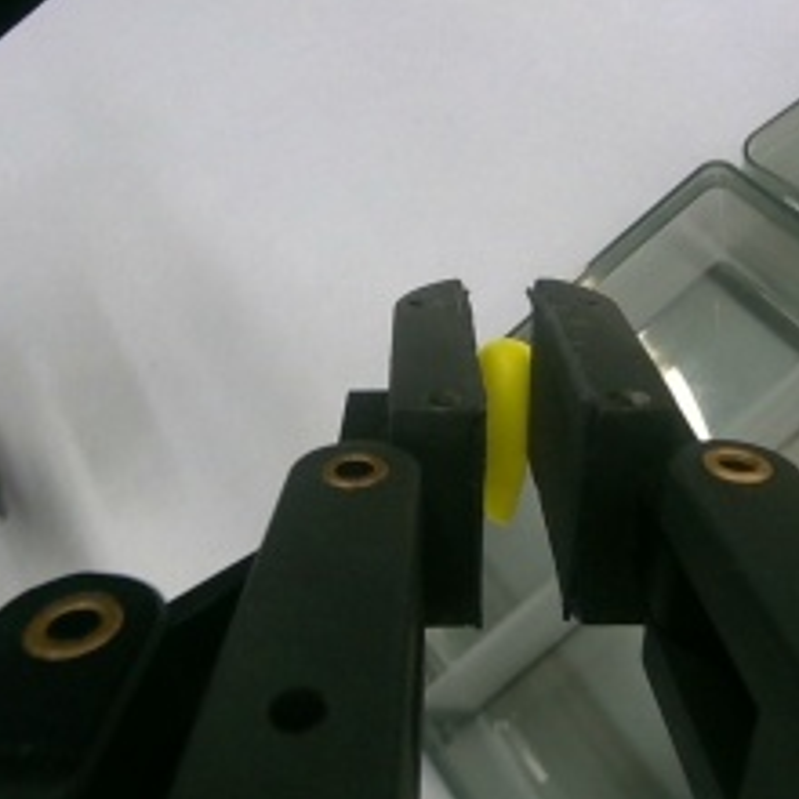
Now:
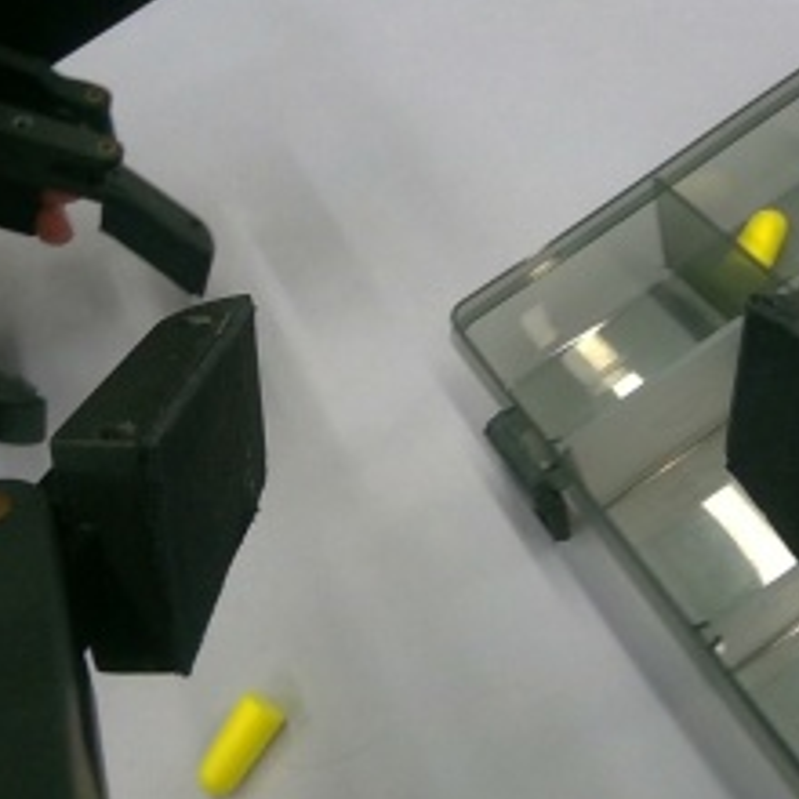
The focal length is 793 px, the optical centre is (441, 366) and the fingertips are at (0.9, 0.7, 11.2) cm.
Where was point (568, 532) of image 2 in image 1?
[444, 742]
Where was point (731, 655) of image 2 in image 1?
out of view
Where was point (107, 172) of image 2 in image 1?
out of view
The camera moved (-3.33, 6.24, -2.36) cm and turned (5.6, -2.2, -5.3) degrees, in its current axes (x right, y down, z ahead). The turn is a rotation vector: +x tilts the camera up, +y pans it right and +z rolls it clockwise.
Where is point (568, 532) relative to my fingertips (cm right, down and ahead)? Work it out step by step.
Match in image 1: (444, 742)
Lens distortion: small
Corrected for the turn = (444, 742) rotated by (-5.6, 2.2, 5.3) degrees = (435, 842)
Parallax in y = 842 - 532 = 310 px
Pixels from centre = 842 - 366 = 476 px
Depth = (focal length * move down - pixels from centre * move ahead) / parallax = (793 * 6.24 - 476 * (-2.36)) / 310 = (4948.32 - (-1123.36)) / 310 = 6071.68 / 310 = 19.6 cm
Right of the camera = (x - centre x) * depth / focal length = (568 - 441) * 19.6 / 793 = 3.1 cm
Down from the camera = (y - centre y) * depth / focal length = (532 - 366) * 19.6 / 793 = 4.1 cm
Offset = (right, down, depth) - fingertips = (3.1, 4.1, 19.6) - (0.9, 0.7, 11.2) = (2.2, 3.4, 8.4) cm
Between the fingers? no
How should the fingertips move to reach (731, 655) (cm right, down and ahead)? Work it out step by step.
Match in image 1: out of view, so can't triangulate
Depth by eye: about 16.6 cm
Right of the camera = (x - centre x) * depth / focal length = (731 - 441) * 16.6 / 793 = 6.1 cm
Down from the camera = (y - centre y) * depth / focal length = (655 - 366) * 16.6 / 793 = 6.0 cm
Offset = (right, down, depth) - fingertips = (6.1, 6.0, 16.6) - (0.9, 0.7, 11.2) = (5.2, 5.3, 5.4) cm
Between the fingers? no
